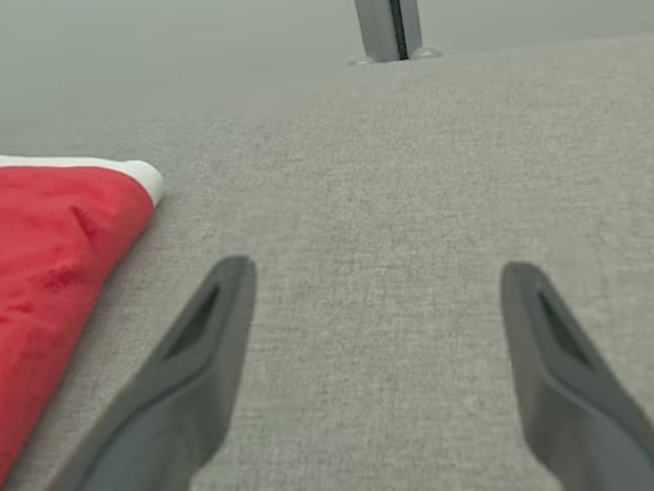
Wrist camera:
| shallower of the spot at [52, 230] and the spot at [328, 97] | The spot at [52, 230] |
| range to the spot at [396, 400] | 18.1 centimetres |
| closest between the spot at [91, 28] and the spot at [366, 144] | The spot at [366, 144] |
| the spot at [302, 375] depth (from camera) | 19.5 centimetres |
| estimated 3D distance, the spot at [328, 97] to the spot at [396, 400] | 22.0 centimetres |
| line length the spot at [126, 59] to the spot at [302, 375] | 64.1 centimetres |
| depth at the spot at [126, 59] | 74.1 centimetres |
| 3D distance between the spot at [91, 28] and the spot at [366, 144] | 54.9 centimetres |
